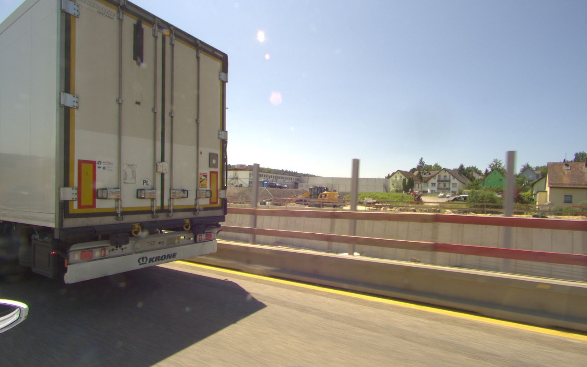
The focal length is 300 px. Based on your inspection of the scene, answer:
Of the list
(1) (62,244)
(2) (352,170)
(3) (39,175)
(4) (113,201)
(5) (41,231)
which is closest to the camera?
(4) (113,201)

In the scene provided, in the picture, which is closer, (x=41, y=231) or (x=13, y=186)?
(x=13, y=186)

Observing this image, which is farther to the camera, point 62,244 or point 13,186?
point 62,244

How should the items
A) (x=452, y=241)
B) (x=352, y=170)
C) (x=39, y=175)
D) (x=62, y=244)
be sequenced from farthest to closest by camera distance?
(x=452, y=241), (x=352, y=170), (x=62, y=244), (x=39, y=175)

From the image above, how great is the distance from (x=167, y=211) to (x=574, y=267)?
103ft

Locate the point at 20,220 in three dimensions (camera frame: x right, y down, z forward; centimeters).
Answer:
(-360, 39, 396)

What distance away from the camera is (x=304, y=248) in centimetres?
3591

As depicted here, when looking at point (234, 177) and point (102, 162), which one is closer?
point (102, 162)

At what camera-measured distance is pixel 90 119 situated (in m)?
3.24

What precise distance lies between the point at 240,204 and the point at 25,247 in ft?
11.2

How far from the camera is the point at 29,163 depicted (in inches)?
152

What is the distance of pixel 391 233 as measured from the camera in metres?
31.6

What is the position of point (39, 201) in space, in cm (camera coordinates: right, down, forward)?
(-310, 14, 366)

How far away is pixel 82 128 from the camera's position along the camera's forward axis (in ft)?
10.4

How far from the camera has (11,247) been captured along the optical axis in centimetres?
459

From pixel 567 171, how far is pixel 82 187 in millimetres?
69238

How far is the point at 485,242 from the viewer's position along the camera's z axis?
2716cm

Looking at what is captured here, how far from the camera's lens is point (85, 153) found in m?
3.20

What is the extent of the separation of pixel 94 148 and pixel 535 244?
31896 millimetres

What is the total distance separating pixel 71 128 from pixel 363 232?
32.0 meters

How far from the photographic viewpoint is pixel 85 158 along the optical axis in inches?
127

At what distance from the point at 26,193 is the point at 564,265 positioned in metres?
32.8

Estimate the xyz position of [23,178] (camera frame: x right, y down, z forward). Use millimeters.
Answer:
(-3564, -138, 3955)
